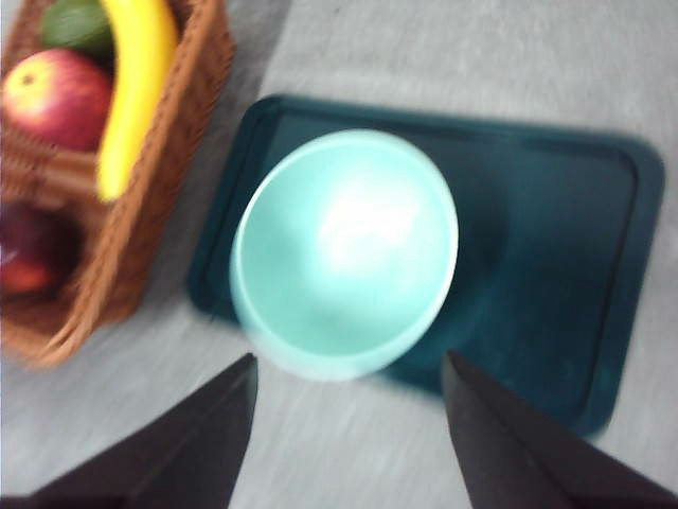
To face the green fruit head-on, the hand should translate 19 cm to the left and 10 cm up.
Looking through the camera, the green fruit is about 34 cm away.
